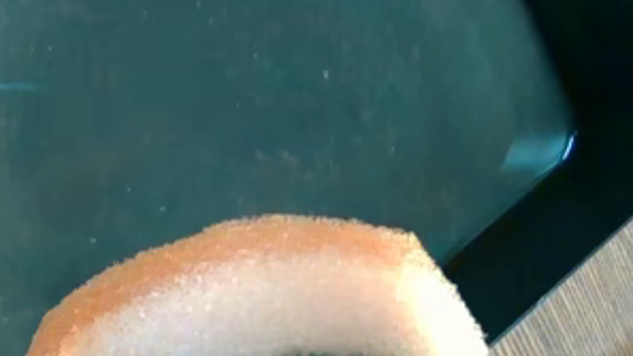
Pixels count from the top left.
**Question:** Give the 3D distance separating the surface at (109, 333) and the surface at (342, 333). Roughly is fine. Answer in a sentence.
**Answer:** Taking depth into account, the surface at (109, 333) and the surface at (342, 333) are 2 centimeters apart.

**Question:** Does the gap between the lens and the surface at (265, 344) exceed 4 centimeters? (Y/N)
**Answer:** Y.

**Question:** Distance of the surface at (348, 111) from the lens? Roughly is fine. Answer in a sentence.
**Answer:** Along the camera's viewing axis, the surface at (348, 111) is 22 centimeters out.

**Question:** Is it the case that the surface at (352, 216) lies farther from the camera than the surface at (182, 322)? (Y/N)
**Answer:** Y.

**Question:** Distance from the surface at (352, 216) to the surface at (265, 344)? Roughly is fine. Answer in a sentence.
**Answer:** From the surface at (265, 344) to the surface at (352, 216) it is 16 centimeters.

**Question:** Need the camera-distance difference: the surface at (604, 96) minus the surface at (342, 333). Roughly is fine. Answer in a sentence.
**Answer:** Along the optical axis, the surface at (604, 96) is offset behind the surface at (342, 333) by 18 centimeters.

